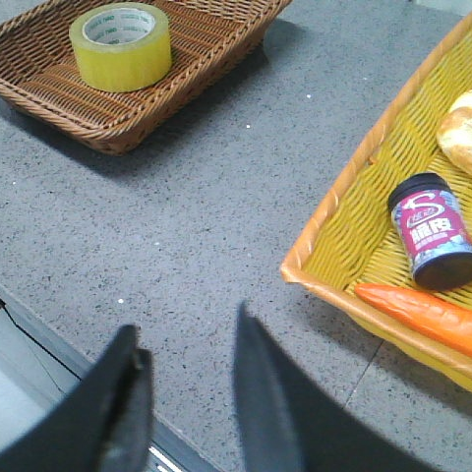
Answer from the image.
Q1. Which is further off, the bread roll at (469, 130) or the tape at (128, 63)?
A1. tape

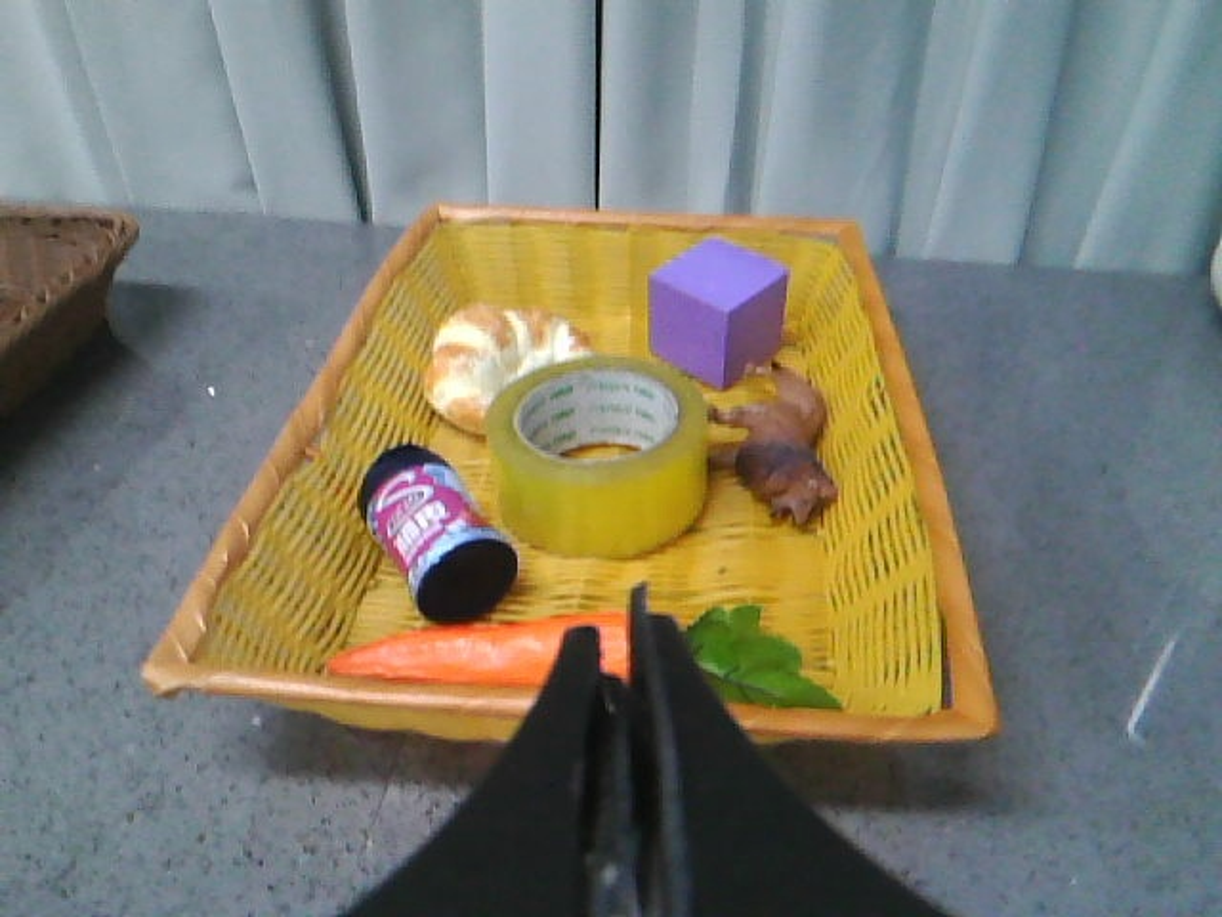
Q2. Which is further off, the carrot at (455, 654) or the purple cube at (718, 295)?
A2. purple cube

